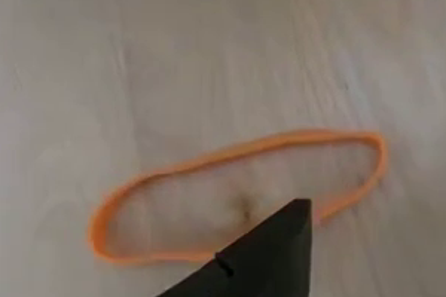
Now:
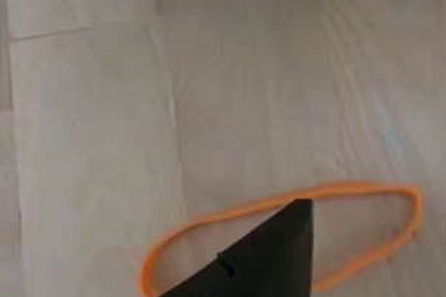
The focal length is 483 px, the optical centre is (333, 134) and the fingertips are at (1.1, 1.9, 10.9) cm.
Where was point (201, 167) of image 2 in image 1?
[156, 118]
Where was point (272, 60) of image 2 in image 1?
[228, 5]
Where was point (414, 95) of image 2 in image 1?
[378, 40]
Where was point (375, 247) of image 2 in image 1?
[339, 197]
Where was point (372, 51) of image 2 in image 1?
out of view
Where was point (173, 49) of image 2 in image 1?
out of view
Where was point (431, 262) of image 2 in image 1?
[397, 210]
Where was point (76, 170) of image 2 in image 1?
[22, 124]
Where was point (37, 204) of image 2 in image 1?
out of view
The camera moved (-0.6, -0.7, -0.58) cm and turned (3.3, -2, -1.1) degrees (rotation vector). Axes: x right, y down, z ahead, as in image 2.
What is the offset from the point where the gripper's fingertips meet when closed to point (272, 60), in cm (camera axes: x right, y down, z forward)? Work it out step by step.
Match in image 1: (228, 5)
Lens distortion: small
Corrected for the turn = (228, 5) rotated by (-3.3, 2, 1.1) degrees = (249, 33)
Shift in y = 33 - 60 = -27 px
Pixels from centre = 33 - 134 = -101 px
Depth = (focal length * move down - pixels from centre * move ahead) / shift = (483 * (-0.7) - (-101) * (-0.58)) / (-27) = (-338.1 - 58.58) / (-27) = -396.68 / (-27) = 14.7 cm
Right of the camera = (x - centre x) * depth / focal length = (272 - 333) * 14.7 / 483 = -1.9 cm
Down from the camera = (y - centre y) * depth / focal length = (60 - 134) * 14.7 / 483 = -2.3 cm
From the fingertips = (right, down, depth) - fingertips = (-1.9, -2.3, 14.7) - (1.1, 1.9, 10.9) = (-3.0, -4.2, 3.8) cm
Between the fingers? no
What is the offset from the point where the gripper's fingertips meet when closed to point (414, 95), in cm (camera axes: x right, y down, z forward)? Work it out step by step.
Match in image 1: (378, 40)
Lens distortion: small
Corrected for the turn = (378, 40) rotated by (-3.3, 2, 1.1) degrees = (396, 69)
Shift in y = 69 - 95 = -26 px
Pixels from centre = 69 - 134 = -65 px
Depth = (focal length * move down - pixels from centre * move ahead) / shift = (483 * (-0.7) - (-65) * (-0.58)) / (-26) = (-338.1 - 37.7) / (-26) = -375.8 / (-26) = 14.5 cm
Right of the camera = (x - centre x) * depth / focal length = (414 - 333) * 14.5 / 483 = 2.4 cm
Down from the camera = (y - centre y) * depth / focal length = (95 - 134) * 14.5 / 483 = -1.2 cm
From the fingertips = (right, down, depth) - fingertips = (2.4, -1.2, 14.5) - (1.1, 1.9, 10.9) = (1.3, -3.1, 3.6) cm
Between the fingers? no
